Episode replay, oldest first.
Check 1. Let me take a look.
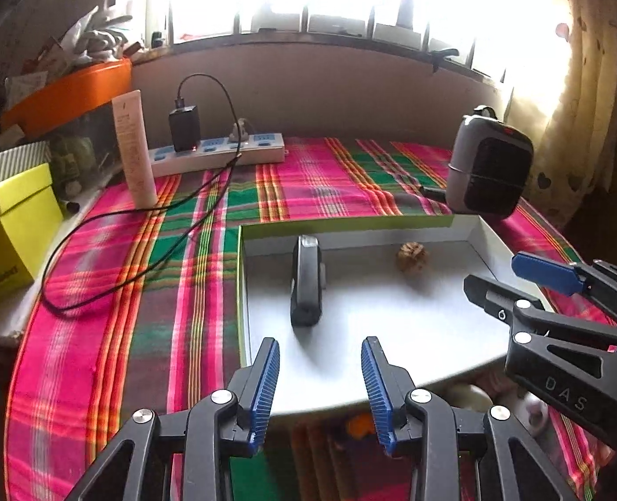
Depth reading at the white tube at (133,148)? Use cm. Roughly 24.1cm
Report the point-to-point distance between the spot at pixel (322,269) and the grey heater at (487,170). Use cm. Roughly 23.4cm
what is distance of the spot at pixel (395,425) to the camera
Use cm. Roughly 6.5cm
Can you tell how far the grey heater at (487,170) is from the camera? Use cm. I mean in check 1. Roughly 25.8cm
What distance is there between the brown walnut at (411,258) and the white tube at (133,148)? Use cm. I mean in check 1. Roughly 30.6cm
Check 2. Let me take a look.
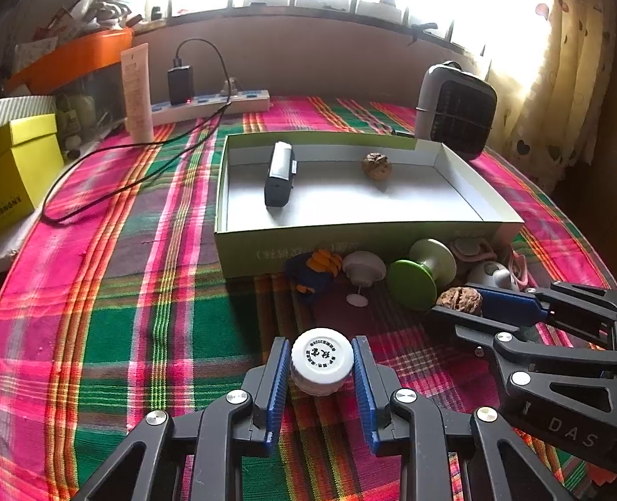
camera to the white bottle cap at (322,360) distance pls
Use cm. Roughly 10.3cm
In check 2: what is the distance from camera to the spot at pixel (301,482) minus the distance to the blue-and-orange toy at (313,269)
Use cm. Roughly -6.1cm
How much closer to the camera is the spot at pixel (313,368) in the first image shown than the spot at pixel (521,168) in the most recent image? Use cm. 47.1cm
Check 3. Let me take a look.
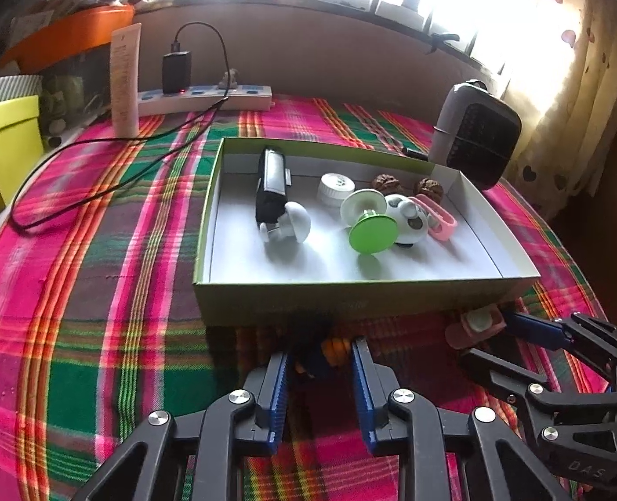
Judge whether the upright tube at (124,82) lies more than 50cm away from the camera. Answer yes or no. No
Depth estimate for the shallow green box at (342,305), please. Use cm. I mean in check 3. Roughly 12.6cm
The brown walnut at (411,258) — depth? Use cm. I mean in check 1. Roughly 20.9cm
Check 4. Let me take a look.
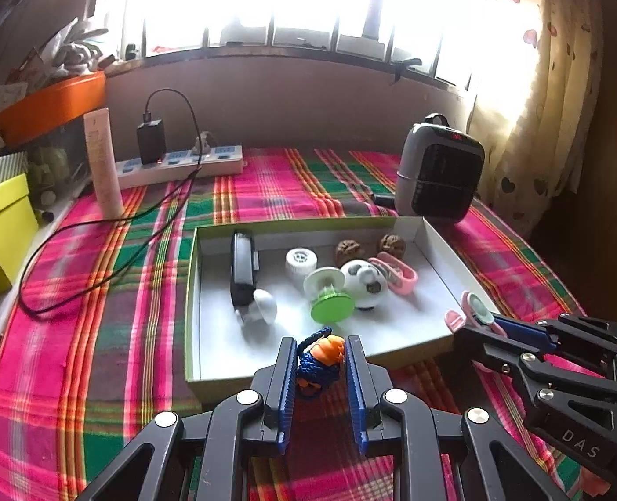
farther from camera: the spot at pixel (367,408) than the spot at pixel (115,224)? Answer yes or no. No
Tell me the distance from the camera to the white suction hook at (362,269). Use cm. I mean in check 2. Roughly 14.7cm
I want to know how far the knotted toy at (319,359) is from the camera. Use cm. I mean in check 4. Roughly 10.4cm
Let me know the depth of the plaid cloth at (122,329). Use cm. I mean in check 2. Roughly 12.5cm
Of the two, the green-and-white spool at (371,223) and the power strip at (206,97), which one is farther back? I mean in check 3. The power strip
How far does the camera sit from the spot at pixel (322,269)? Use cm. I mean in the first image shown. Roughly 20.0cm
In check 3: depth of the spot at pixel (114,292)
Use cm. Roughly 12.7cm
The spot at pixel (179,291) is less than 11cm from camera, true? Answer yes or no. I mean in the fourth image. No
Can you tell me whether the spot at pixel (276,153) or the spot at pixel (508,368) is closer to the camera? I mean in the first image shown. The spot at pixel (508,368)
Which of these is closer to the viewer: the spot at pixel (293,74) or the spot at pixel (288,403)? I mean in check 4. The spot at pixel (288,403)
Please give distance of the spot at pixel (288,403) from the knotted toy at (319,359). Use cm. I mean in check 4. Roughly 3.0cm
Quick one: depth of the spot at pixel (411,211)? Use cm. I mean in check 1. Roughly 30.6cm
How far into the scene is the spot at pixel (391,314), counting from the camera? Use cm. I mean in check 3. Roughly 14.3cm
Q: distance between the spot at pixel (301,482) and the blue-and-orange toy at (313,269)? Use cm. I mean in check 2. Roughly 10.6cm
